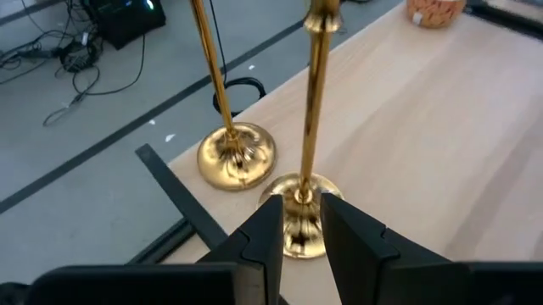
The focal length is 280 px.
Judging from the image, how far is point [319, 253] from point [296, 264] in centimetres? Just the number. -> 1.7
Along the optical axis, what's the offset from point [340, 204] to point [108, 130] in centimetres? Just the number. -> 147.7
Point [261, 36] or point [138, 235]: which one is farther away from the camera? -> point [261, 36]
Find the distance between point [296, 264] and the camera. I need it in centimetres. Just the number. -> 18.2
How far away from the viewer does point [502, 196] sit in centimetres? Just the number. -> 20.3
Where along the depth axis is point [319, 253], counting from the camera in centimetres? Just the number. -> 18.3
